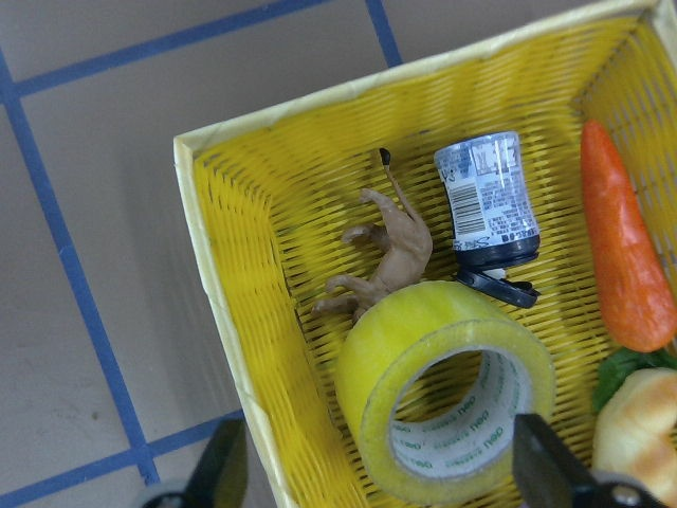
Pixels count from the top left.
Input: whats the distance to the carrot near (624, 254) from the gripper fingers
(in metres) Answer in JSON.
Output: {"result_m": 0.202}
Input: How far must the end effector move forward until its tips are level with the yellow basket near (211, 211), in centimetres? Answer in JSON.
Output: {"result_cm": 10.7}
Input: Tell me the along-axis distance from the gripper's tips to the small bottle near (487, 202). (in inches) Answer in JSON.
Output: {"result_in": 4.6}
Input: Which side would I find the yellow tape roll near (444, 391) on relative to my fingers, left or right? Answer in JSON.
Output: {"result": "right"}
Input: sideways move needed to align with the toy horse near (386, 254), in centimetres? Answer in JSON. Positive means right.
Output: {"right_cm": 1.5}
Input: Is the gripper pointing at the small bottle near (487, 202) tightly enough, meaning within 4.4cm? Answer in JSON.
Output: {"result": false}
